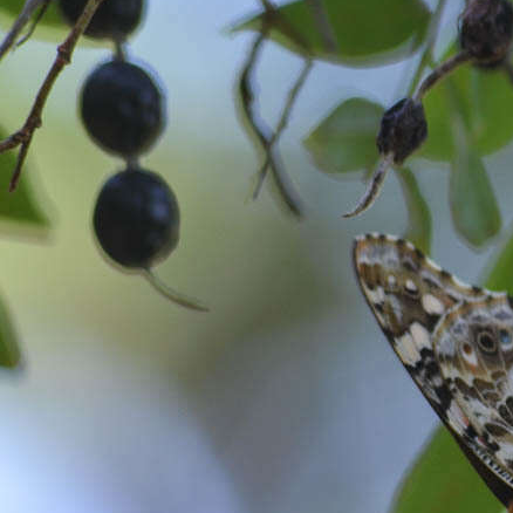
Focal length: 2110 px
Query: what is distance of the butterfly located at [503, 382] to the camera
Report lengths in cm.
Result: ~22.3 centimetres.
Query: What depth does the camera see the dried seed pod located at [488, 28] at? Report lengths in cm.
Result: ~20.9 centimetres.
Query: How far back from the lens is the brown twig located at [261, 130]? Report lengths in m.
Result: ~0.230 metres.
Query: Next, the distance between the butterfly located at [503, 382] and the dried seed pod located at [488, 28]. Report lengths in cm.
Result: ~3.8 centimetres.
